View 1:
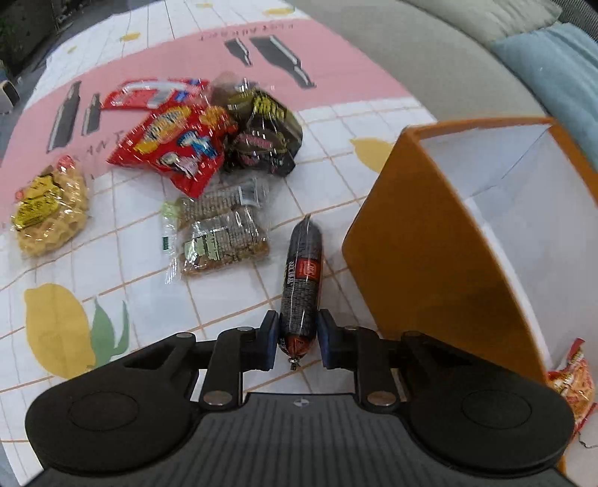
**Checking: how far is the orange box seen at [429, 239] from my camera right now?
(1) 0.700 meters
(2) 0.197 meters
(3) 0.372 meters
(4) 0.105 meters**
(4)

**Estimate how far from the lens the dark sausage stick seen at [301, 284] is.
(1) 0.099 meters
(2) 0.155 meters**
(2)

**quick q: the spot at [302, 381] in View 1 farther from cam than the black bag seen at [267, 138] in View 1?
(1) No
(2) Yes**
(1)

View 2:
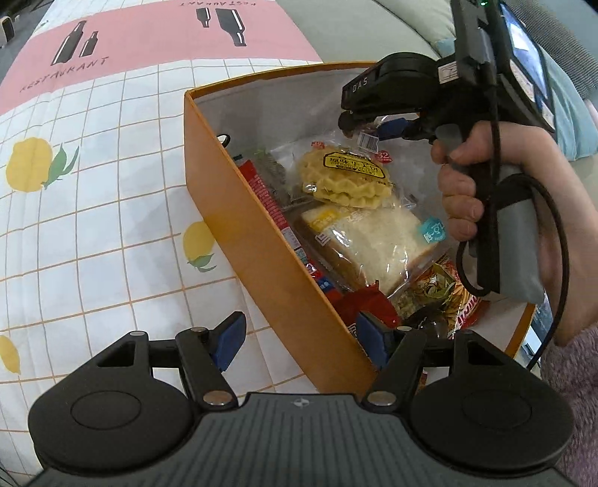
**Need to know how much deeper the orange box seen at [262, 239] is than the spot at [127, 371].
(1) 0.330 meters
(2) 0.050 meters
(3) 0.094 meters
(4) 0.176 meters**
(3)

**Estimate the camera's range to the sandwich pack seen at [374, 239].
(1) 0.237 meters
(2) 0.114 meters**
(1)

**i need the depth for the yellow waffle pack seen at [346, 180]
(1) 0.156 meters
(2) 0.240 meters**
(2)

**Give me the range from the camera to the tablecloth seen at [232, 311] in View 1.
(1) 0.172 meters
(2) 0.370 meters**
(1)

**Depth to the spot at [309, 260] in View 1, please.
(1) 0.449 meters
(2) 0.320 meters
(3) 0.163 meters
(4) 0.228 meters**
(3)

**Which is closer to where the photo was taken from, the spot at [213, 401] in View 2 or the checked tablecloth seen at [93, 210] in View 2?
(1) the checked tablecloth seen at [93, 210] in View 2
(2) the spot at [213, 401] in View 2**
(2)

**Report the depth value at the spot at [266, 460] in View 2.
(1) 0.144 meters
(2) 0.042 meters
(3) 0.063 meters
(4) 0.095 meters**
(2)

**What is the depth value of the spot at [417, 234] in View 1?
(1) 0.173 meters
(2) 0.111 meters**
(2)

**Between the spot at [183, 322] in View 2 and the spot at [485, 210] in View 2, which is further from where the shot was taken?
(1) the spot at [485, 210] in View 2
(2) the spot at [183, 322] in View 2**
(2)

